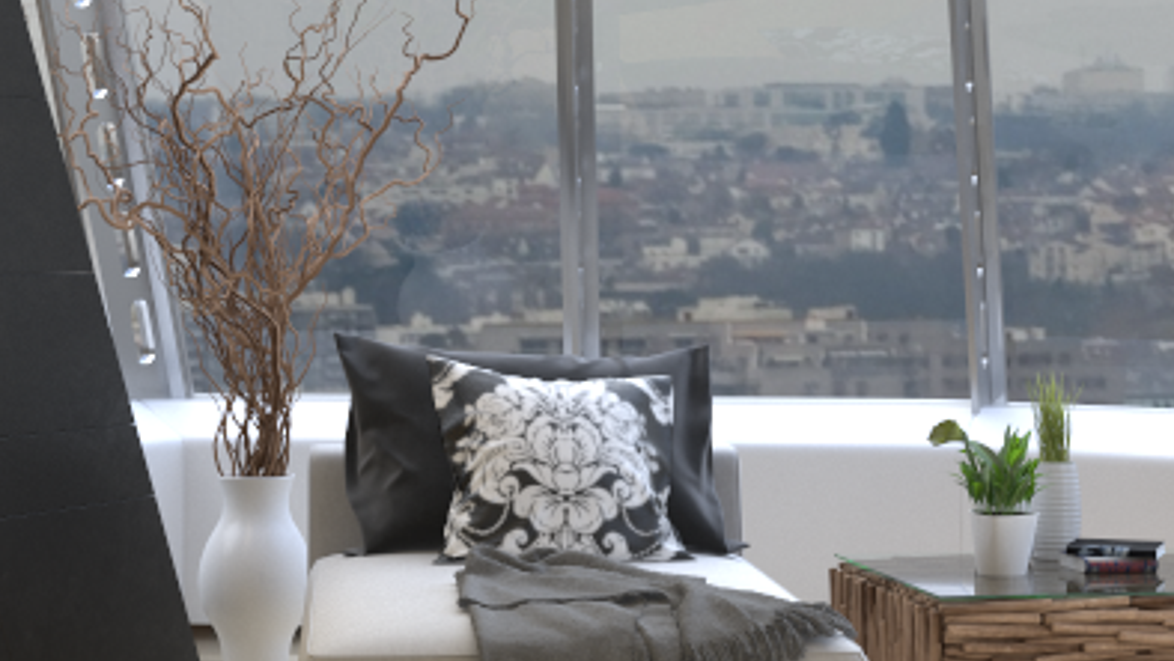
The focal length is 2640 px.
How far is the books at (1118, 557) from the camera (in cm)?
659.4
